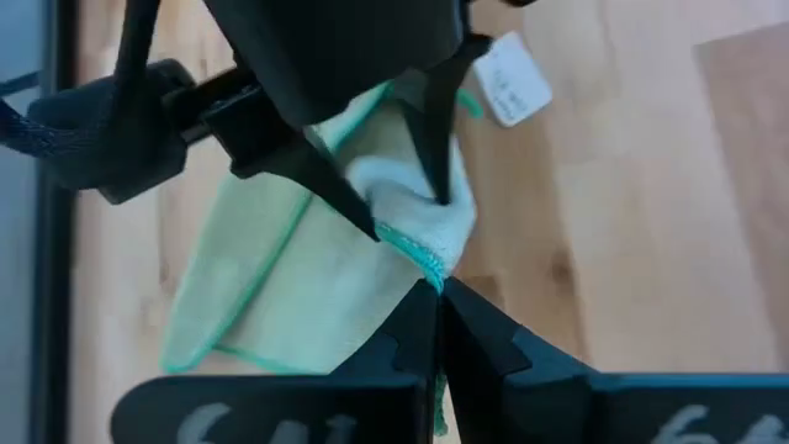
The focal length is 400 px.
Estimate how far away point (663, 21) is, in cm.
23.6
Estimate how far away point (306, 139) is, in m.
0.146
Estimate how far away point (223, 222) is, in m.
0.295
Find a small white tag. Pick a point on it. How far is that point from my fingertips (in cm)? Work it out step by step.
Where the fingertips would meet: at (435, 296), depth: about 11.0 cm
Small white tag: at (515, 88), depth: about 25.7 cm
Ahead = object depth - fingertip depth = 25.7 - 11.0 = 14.7 cm
Right of the fingertips: about 6.6 cm
Down from the fingertips: about -10.8 cm
Distance = sqrt(ahead^2 + right^2 + down^2) = sqrt(14.7^2 + 6.6^2 + (-10.8)^2) = 19.4 cm
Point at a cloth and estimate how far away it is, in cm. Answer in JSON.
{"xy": [291, 289], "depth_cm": 27.6}
